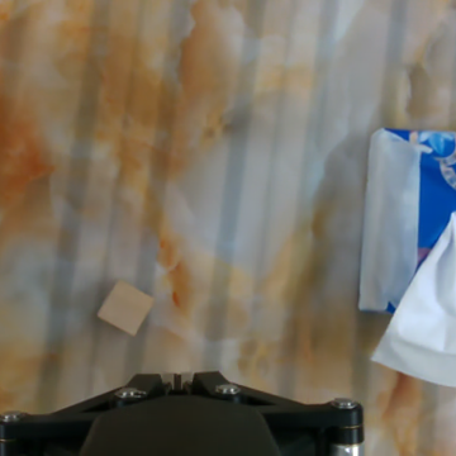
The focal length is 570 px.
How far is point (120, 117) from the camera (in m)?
0.294
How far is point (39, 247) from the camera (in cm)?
28.5
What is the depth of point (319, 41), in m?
0.310
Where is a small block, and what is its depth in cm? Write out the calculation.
Pixel: (124, 309)
Endpoints: (108, 297), (144, 318)
Size in the image = √((144 − 108)² + (318 − 297)²) = 42 px
Physical size ≈ 2.0 cm
Depth = focal length × physical size / size in the image = 570 × 2.0 / 42 = 27.1 cm
